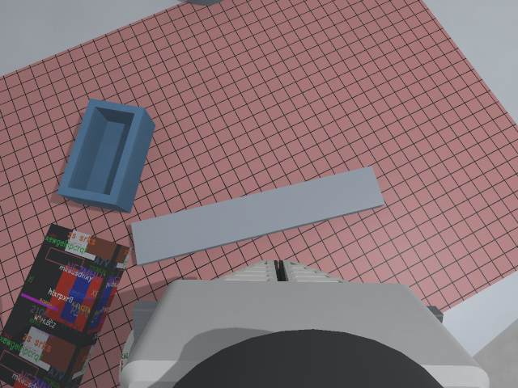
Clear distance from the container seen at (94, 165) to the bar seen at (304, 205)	11 mm
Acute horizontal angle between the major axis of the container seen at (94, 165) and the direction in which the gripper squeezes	80 degrees
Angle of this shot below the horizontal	75 degrees
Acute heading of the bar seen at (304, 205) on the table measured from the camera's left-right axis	14 degrees
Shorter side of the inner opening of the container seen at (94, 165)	31 mm
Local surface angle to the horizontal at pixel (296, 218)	0 degrees
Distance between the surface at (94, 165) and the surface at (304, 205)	167 mm
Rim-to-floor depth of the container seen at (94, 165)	24 mm
